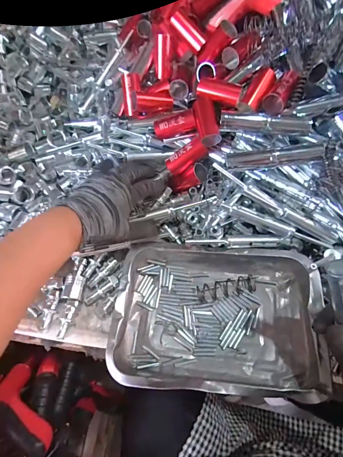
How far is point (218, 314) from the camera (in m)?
0.338
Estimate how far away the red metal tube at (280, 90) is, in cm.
41.1
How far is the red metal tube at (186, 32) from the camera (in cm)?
42.7
